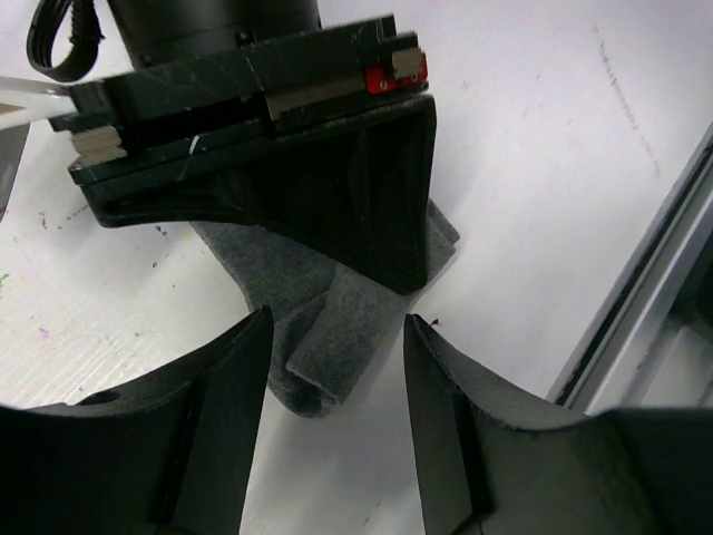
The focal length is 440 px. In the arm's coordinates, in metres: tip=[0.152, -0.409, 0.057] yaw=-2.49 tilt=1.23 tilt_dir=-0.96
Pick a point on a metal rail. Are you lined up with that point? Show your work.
Metal rail: pixel (641, 290)
Where the gripper would land if lowered straight down: (332, 337)
Gap right in the picture ≈ 0.147 m
Gap up in the picture ≈ 0.028 m
Picture right, in the arm's axes = (cos(yaw), sin(yaw)) = (cos(-2.49), sin(-2.49)) = (-0.795, -0.606)
Picture up, in the arm's axes = (-sin(yaw), cos(yaw)) = (0.606, -0.795)
Move = gap right × picture right + gap up × picture up = 0.147 × (-0.795, -0.606) + 0.028 × (0.606, -0.795) = (-0.100, -0.111) m
New position = tip + move = (0.152, -0.409) + (-0.100, -0.111) = (0.052, -0.520) m
Length of the move = √((-0.100)² + (-0.111)²) = 0.149 m
Lined up (within 0.02 m)? 0.149 ≥ 0.02, so no
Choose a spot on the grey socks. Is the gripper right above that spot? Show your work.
Grey socks: pixel (334, 323)
Where the gripper would land if lowered straight down: (332, 337)
Gap right in the picture ≈ 0.001 m
Gap up in the picture ≈ 0.006 m
Picture right, in the arm's axes = (cos(yaw), sin(yaw)) = (cos(-2.49), sin(-2.49)) = (-0.795, -0.606)
Picture up, in the arm's axes = (-sin(yaw), cos(yaw)) = (0.606, -0.795)
Move = gap right × picture right + gap up × picture up = 0.001 × (-0.795, -0.606) + 0.006 × (0.606, -0.795) = (0.003, -0.005) m
New position = tip + move = (0.152, -0.409) + (0.003, -0.005) = (0.155, -0.414) m
Length of the move = √(0.003² + (-0.005)²) = 0.006 m
Lined up (within 0.02 m)? 0.006 < 0.02, so yes
